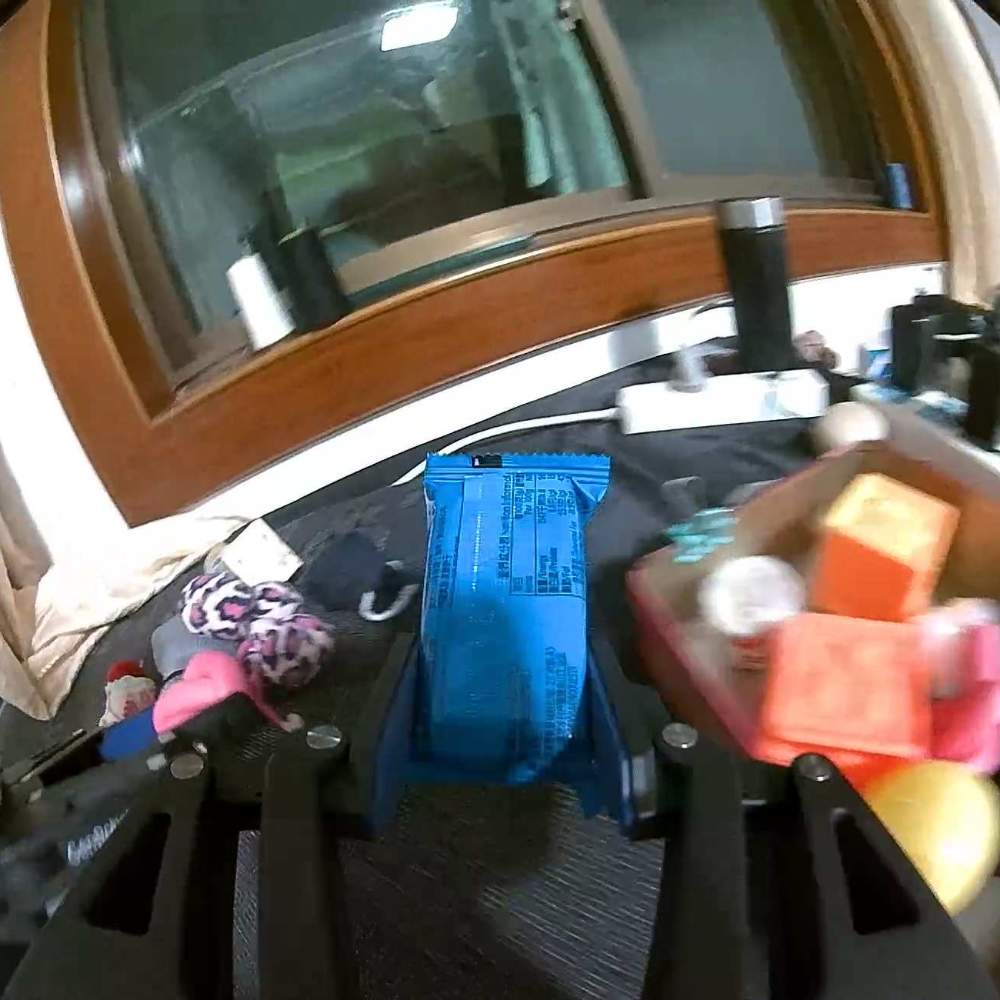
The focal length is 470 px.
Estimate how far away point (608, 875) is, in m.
0.136
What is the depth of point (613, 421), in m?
0.425
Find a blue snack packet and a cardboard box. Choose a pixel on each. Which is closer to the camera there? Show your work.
Blue snack packet: at (501, 678), depth ≈ 10.9 cm
Cardboard box: at (720, 713), depth ≈ 13.3 cm
Compare the depths: 10.9 < 13.3
Answer: blue snack packet
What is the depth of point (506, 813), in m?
0.170
